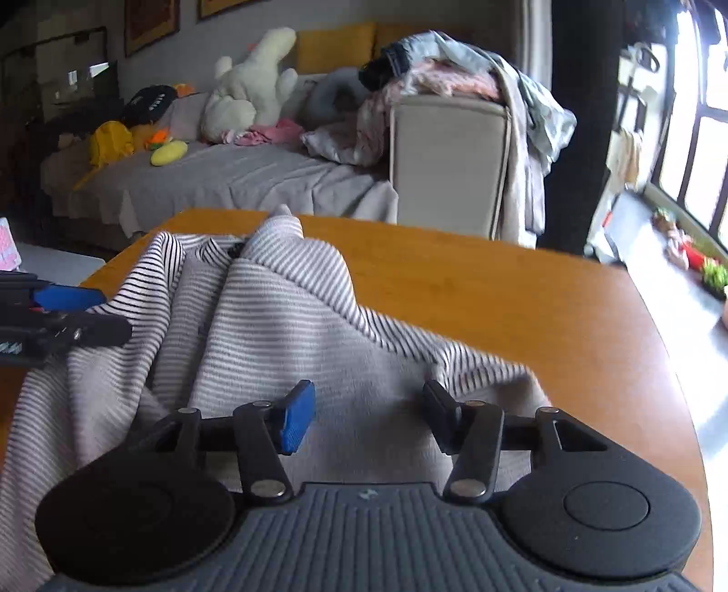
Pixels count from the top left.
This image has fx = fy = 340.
<question>If I'm looking through this camera, how far away is the garment @ (282, 310)? (in centimeters) Write numbers in words.</question>
<answer>seventeen centimetres</answer>
<question>If I'm looking through this camera, how far away is the table @ (501, 296)? (in centimeters) Write numbers in words.</question>
<answer>twenty-six centimetres</answer>
<question>If I'm looking through this camera, how far away is the spot at pixel (401, 166)? (in centimeters) Write numbers in words.</question>
<answer>sixty-seven centimetres</answer>
<question>If I'm looking through this camera, how far away is the spot at pixel (282, 36)? (in centimeters) Write numbers in words.</question>
<answer>one hundred ten centimetres</answer>
<question>If I'm looking through this camera, how far away is the spot at pixel (271, 303)? (in centimeters) Write numbers in words.</question>
<answer>seventeen centimetres</answer>
<question>If I'm looking through this camera, how far away is the spot at pixel (589, 182)? (in centimeters) Write numbers in words.</question>
<answer>ninety-four centimetres</answer>
<question>How far is the table @ (501, 296) to the spot at pixel (567, 395)? (in centimeters) Write numbers in words.</question>
<answer>ten centimetres</answer>
<question>what is distance between the garment @ (282, 310) and the spot at pixel (510, 288)
(in centimeters) Write numbers in words.</question>
<answer>nineteen centimetres</answer>
